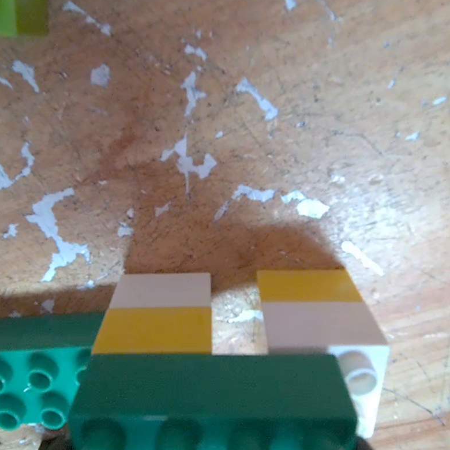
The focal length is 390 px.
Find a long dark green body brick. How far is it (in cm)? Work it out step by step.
Position in the image: (203, 435)
Edge pixels: (74, 442), (353, 442)
Size in pixels = 353 - 74 = 279 px
True size ~ 6.1 cm
Depth = focal length * true size / size in pixels = 390 * 6.1 / 279 = 8.5 cm
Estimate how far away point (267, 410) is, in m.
0.084
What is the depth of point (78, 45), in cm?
10.9
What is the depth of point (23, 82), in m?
0.113
